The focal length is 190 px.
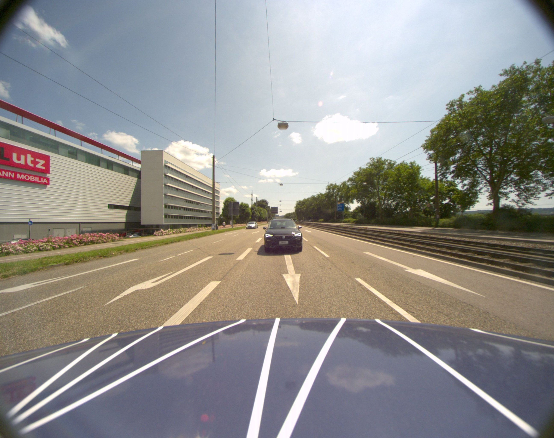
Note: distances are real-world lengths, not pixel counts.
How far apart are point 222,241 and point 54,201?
2373 inches

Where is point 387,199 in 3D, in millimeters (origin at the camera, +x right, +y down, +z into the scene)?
(24707, -4997, 44011)

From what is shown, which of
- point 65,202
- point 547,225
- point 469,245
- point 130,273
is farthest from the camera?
point 65,202

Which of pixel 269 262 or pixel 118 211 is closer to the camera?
pixel 269 262

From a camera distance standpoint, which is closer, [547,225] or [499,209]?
[547,225]

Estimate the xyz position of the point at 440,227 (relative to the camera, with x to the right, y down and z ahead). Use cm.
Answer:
(2514, 97, 3014)

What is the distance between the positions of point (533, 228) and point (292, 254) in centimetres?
2669

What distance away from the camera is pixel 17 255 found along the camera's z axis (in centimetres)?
1007

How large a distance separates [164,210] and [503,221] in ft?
252

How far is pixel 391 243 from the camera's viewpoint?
39.5ft

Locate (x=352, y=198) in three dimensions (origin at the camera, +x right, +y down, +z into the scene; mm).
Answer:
(20588, -6235, 53454)

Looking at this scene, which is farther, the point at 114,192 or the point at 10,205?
the point at 114,192

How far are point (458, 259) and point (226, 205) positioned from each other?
50.3 metres

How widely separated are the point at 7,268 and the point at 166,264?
496cm

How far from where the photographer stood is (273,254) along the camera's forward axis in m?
9.52

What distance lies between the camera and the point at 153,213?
212 feet

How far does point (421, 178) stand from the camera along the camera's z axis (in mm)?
39097

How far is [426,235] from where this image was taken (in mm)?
16938

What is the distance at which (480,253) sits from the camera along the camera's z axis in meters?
8.80

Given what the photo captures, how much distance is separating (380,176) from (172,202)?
66.7 meters

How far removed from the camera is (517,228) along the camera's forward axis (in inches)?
816

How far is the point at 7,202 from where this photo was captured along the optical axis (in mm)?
39950

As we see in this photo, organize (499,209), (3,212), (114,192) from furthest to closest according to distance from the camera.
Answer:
(114,192) → (3,212) → (499,209)
